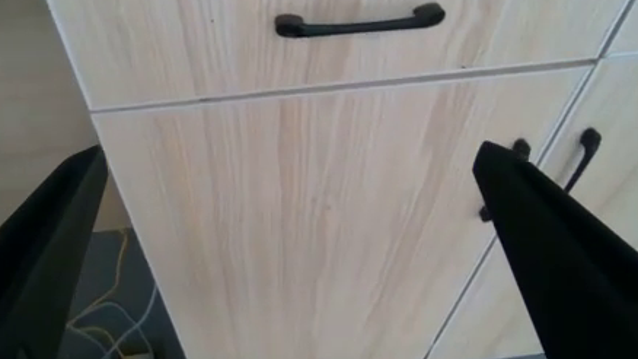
| the drawer at (230,35) distance to camera (cm) | 36.8 |
| camera-to-spot at pixel (398,196) distance (cm) | 60.7 |
| depth of the spot at pixel (353,263) (cm) | 72.4 |
| direct distance the drawer at (230,35)–the spot at pixel (238,159) (cm) | 15.0 |
| the spot at pixel (238,159) distance from viewpoint (cm) | 48.5 |
